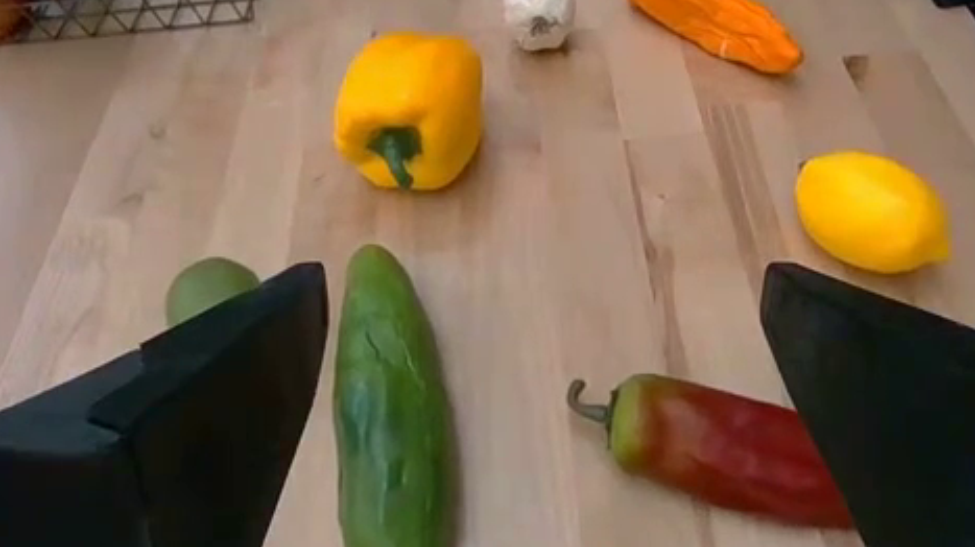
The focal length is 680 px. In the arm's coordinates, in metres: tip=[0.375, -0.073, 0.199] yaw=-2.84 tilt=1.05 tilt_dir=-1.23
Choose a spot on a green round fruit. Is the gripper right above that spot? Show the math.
Green round fruit: pixel (213, 278)
Where the gripper would land: below the image
Error right in the image ≈ -0.146 m
Error up in the image ≈ 0.110 m
Image right, in the arm's axes = (cos(yaw), sin(yaw)) = (cos(-2.84), sin(-2.84)) = (-0.955, -0.297)
Image up, in the arm's axes = (-sin(yaw), cos(yaw)) = (0.297, -0.955)
Move = error right × image right + error up × image up = -0.146 × (-0.955, -0.297) + 0.110 × (0.297, -0.955) = (0.172, -0.062) m
Target = tip + move = (0.375, -0.073) + (0.172, -0.062) = (0.547, -0.135) m
Length of the move = √(0.172² + (-0.062)²) = 0.183 m
Lined up (within 0.02 m)? 0.183 ≥ 0.02, so no
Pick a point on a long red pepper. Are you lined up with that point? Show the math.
Long red pepper: pixel (719, 443)
Where the gripper would land: below the image
Error right in the image ≈ 0.066 m
Error up in the image ≈ 0.034 m
Image right, in the arm's axes = (cos(yaw), sin(yaw)) = (cos(-2.84), sin(-2.84)) = (-0.955, -0.297)
Image up, in the arm's axes = (-sin(yaw), cos(yaw)) = (0.297, -0.955)
Move = error right × image right + error up × image up = 0.066 × (-0.955, -0.297) + 0.034 × (0.297, -0.955) = (-0.053, -0.052) m
Target = tip + move = (0.375, -0.073) + (-0.053, -0.052) = (0.322, -0.125) m
Length of the move = √((-0.053)² + (-0.052)²) = 0.074 m
Lined up (within 0.02 m)? 0.074 ≥ 0.02, so no
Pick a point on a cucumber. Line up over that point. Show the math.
Cucumber: pixel (389, 393)
Where the gripper would land: below the image
Error right in the image ≈ -0.060 m
Error up in the image ≈ 0.055 m
Image right, in the arm's axes = (cos(yaw), sin(yaw)) = (cos(-2.84), sin(-2.84)) = (-0.955, -0.297)
Image up, in the arm's axes = (-sin(yaw), cos(yaw)) = (0.297, -0.955)
Move = error right × image right + error up × image up = -0.060 × (-0.955, -0.297) + 0.055 × (0.297, -0.955) = (0.074, -0.035) m
Target = tip + move = (0.375, -0.073) + (0.074, -0.035) = (0.449, -0.108) m
Length of the move = √(0.074² + (-0.035)²) = 0.082 m
Lined up already (within 0.02 m)? 0.082 ≥ 0.02, so no
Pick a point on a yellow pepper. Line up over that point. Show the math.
Yellow pepper: pixel (408, 122)
Where the gripper would land: below the image
Error right in the image ≈ -0.057 m
Error up in the image ≈ 0.182 m
Image right, in the arm's axes = (cos(yaw), sin(yaw)) = (cos(-2.84), sin(-2.84)) = (-0.955, -0.297)
Image up, in the arm's axes = (-sin(yaw), cos(yaw)) = (0.297, -0.955)
Move = error right × image right + error up × image up = -0.057 × (-0.955, -0.297) + 0.182 × (0.297, -0.955) = (0.108, -0.157) m
Target = tip + move = (0.375, -0.073) + (0.108, -0.157) = (0.483, -0.230) m
Length of the move = √(0.108² + (-0.157)²) = 0.191 m
Lined up already (within 0.02 m)? 0.191 ≥ 0.02, so no
